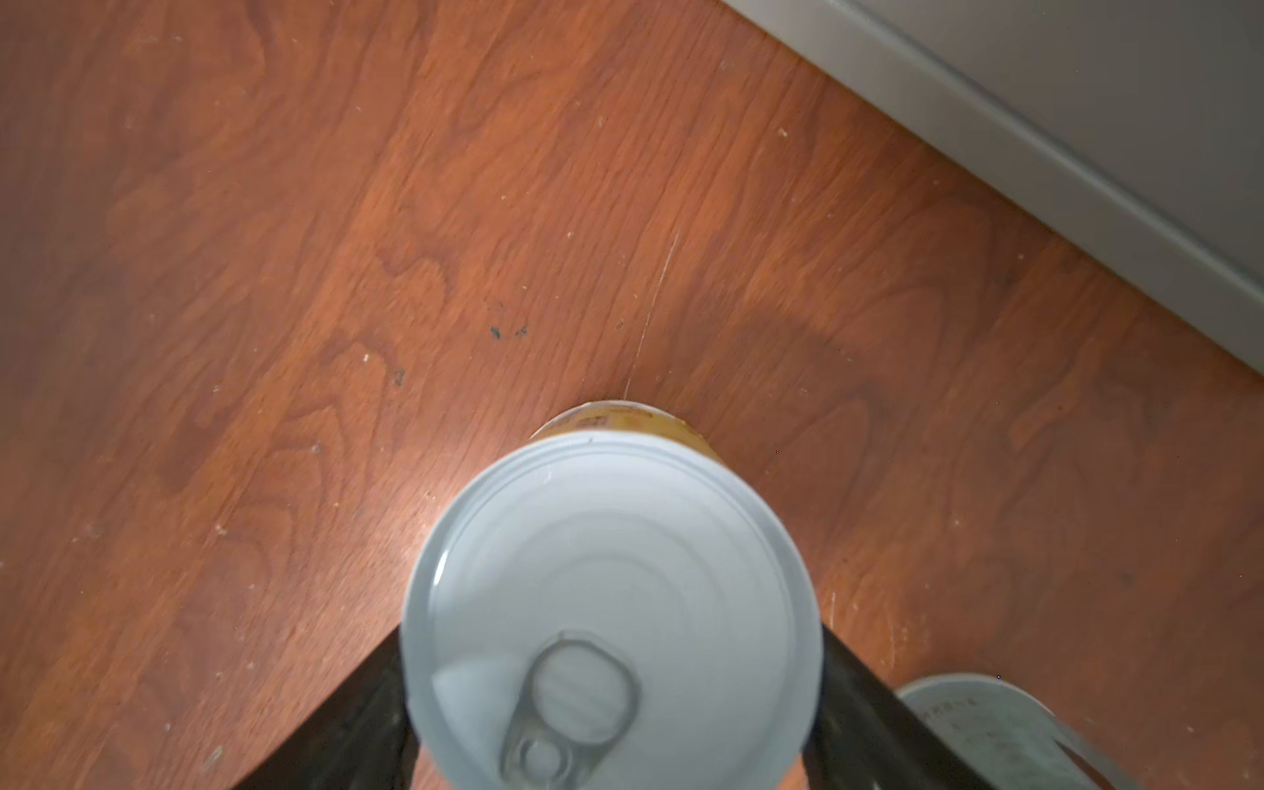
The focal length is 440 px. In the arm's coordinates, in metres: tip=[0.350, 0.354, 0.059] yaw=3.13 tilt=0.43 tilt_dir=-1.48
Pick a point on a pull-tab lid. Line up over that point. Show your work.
Pull-tab lid: at (612, 627)
Spot straight below the gripper: (600, 639)
Gap right in the picture ≈ 0.003 m
Gap up in the picture ≈ 0.012 m
Picture right, in the arm's axes = (cos(yaw), sin(yaw)) = (cos(3.13), sin(3.13)) = (-1.000, 0.012)
Picture up, in the arm's axes = (-sin(yaw), cos(yaw)) = (-0.012, -1.000)
Move = gap right × picture right + gap up × picture up = 0.003 × (-1.000, 0.012) + 0.012 × (-0.012, -1.000) = (-0.003, -0.012) m
Goal = tip + move = (0.350, 0.354) + (-0.003, -0.012) = (0.347, 0.342) m
Length of the move = √((-0.003)² + (-0.012)²) = 0.012 m
Already lined up (within 0.02 m)? 0.012 < 0.02, so yes
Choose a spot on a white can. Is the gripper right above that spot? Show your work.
White can: at (985, 717)
Spot straight below the gripper: (600, 639)
Gap right in the picture ≈ 0.105 m
Gap up in the picture ≈ -0.037 m
Picture right, in the arm's axes = (cos(yaw), sin(yaw)) = (cos(3.13), sin(3.13)) = (-1.000, 0.012)
Picture up, in the arm's axes = (-sin(yaw), cos(yaw)) = (-0.012, -1.000)
Move = gap right × picture right + gap up × picture up = 0.105 × (-1.000, 0.012) + (-0.037) × (-0.012, -1.000) = (-0.105, 0.038) m
Goal = tip + move = (0.350, 0.354) + (-0.105, 0.038) = (0.245, 0.392) m
Length of the move = √((-0.105)² + 0.038²) = 0.112 m
Lined up (within 0.02 m)? 0.112 ≥ 0.02, so no
